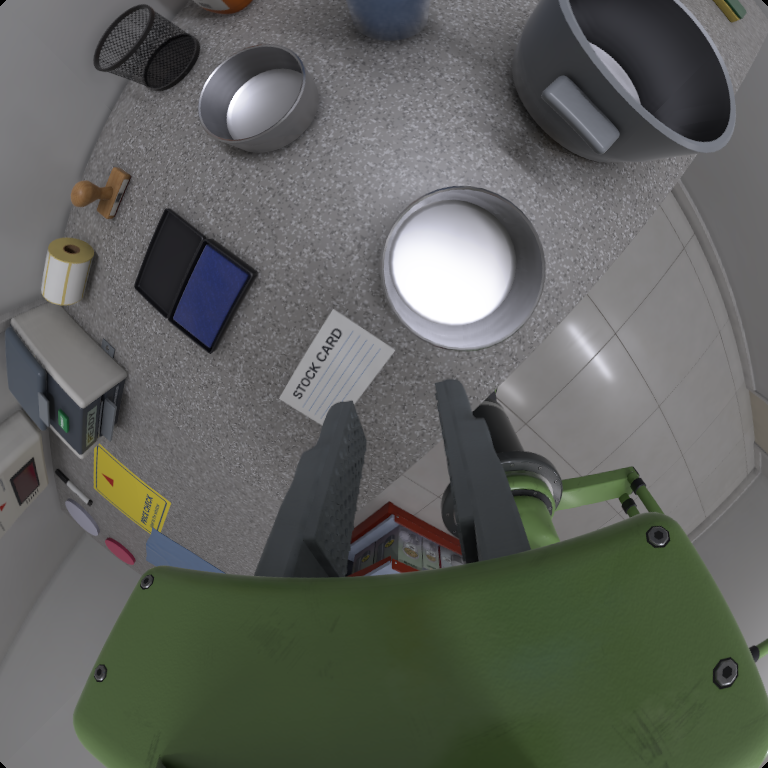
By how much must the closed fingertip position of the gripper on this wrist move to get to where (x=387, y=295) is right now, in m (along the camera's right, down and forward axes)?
(-0.004, -0.075, 0.097)

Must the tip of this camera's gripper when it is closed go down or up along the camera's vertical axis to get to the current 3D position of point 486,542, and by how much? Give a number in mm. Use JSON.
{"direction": "down", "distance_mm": 24}

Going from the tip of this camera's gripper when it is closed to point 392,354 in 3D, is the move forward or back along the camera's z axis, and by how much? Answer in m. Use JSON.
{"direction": "forward", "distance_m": 0.191}

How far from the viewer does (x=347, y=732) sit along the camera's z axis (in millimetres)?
22

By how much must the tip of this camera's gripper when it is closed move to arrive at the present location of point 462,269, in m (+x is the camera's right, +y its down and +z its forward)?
(0.068, -0.116, 0.145)

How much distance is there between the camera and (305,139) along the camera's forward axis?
24.3cm

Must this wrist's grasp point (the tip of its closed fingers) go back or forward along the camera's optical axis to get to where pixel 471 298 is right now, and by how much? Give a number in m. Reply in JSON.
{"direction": "forward", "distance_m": 0.157}

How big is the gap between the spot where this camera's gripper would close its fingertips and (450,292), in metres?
0.192

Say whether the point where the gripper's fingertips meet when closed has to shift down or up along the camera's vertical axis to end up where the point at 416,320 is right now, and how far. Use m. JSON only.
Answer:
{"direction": "up", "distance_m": 0.064}

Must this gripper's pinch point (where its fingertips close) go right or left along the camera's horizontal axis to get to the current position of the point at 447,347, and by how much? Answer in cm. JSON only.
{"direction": "right", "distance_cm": 4.4}

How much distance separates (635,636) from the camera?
0.022 metres

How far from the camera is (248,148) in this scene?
225 millimetres

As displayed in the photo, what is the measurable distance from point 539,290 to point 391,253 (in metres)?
0.138

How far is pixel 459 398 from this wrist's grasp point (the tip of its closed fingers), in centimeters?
4.1

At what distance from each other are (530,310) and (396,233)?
5.47 inches

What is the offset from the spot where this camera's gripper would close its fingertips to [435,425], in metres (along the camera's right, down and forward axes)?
(0.053, 0.041, 0.226)

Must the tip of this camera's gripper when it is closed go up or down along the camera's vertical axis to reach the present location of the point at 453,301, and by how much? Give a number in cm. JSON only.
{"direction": "up", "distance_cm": 8.8}

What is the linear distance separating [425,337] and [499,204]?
0.126 metres

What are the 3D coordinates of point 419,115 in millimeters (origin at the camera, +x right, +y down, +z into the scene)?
(33, -250, 229)

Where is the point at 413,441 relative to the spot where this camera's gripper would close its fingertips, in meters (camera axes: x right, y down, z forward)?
(0.028, 0.062, 0.238)
